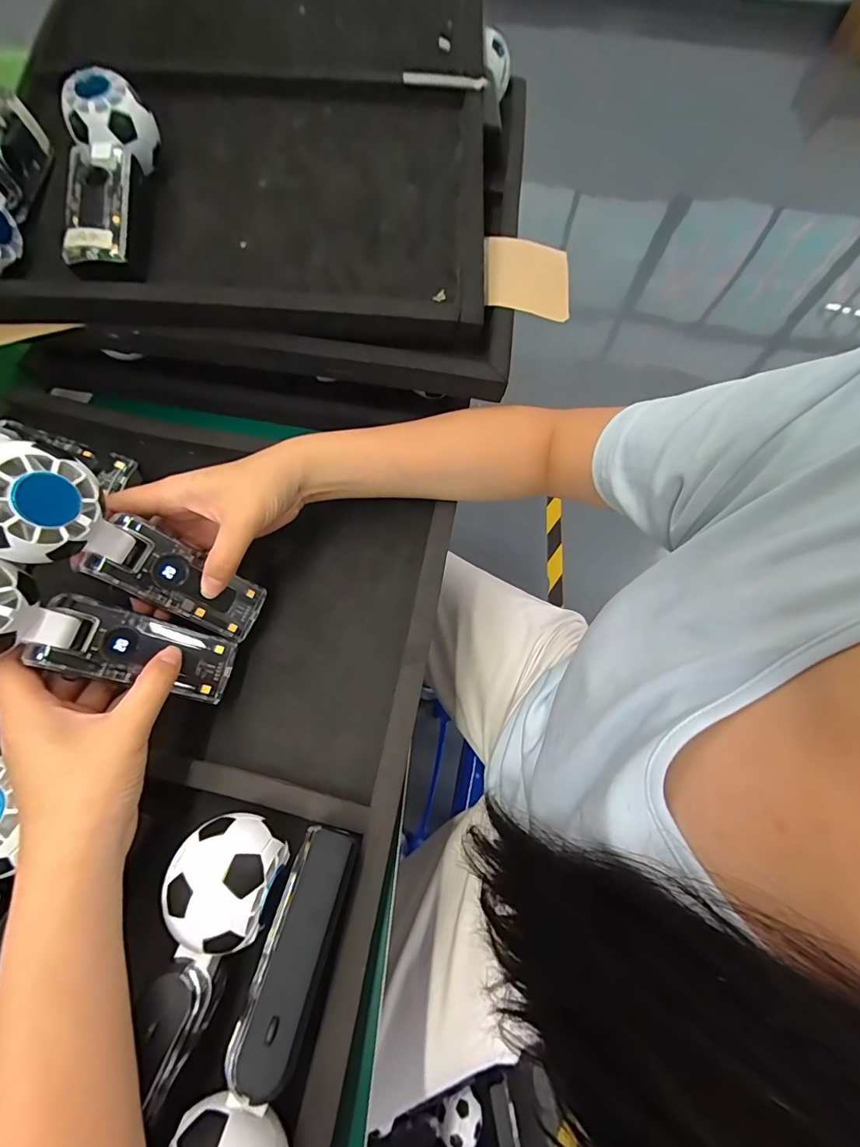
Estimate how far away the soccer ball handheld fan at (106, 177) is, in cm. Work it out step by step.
Endpoints: (110, 69), (111, 263)
Physical span ≈ 15.2 cm
Span in pixels = √((111 - 110)² + (263 - 69)²) = 194 px
Focal length ≈ 450 px
Distance from the camera = focal length × physical span / span in pixels = 450 × 15.2 / 194 = 35.3 cm
